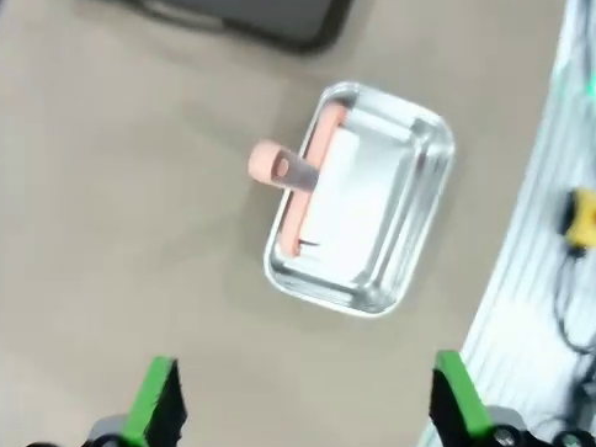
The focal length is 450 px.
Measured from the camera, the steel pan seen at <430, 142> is 40 centimetres away.
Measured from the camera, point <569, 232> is 59 centimetres away.
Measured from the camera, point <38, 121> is 38 centimetres away.
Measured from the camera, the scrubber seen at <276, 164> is 26 centimetres away.
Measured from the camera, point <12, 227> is 39 centimetres away.
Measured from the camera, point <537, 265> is 62 centimetres away.
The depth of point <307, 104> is 41 centimetres.
